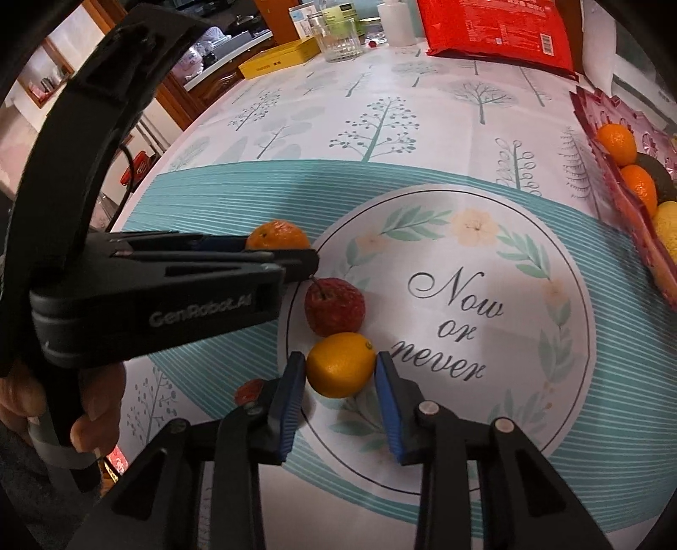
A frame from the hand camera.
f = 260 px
depth of the spot at pixel (440, 359)
I need it in centimeters. 12.7
Is distance camera to the spot at pixel (346, 118) smaller than 11cm? (Y/N) N.
Please compare the smaller yellow-orange citrus @ (340, 363) and the red bumpy fruit @ (334, 305) and say which is nearer to the camera. smaller yellow-orange citrus
